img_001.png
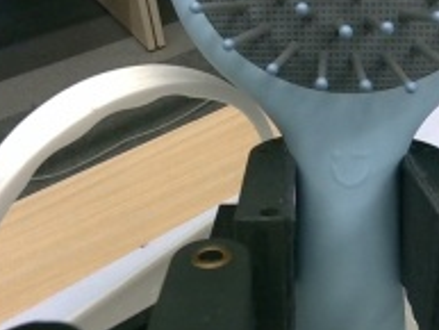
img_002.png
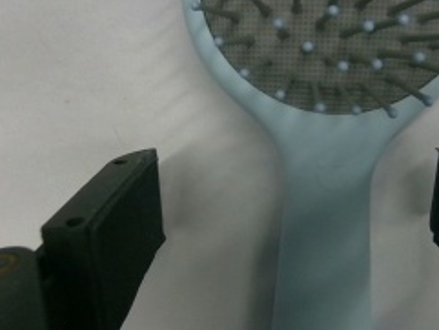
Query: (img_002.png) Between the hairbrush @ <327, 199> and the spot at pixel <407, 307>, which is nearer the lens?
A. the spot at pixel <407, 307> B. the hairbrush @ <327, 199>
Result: B. the hairbrush @ <327, 199>
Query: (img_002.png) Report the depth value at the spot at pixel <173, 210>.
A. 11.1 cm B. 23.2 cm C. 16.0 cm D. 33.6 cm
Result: A. 11.1 cm
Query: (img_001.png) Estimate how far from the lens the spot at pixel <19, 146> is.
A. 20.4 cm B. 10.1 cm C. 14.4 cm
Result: B. 10.1 cm
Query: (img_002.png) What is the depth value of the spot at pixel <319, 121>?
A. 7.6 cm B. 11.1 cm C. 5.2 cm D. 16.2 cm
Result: A. 7.6 cm
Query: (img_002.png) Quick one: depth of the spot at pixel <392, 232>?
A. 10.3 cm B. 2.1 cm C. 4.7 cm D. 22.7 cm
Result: A. 10.3 cm
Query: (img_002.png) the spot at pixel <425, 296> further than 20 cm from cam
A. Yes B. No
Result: B. No
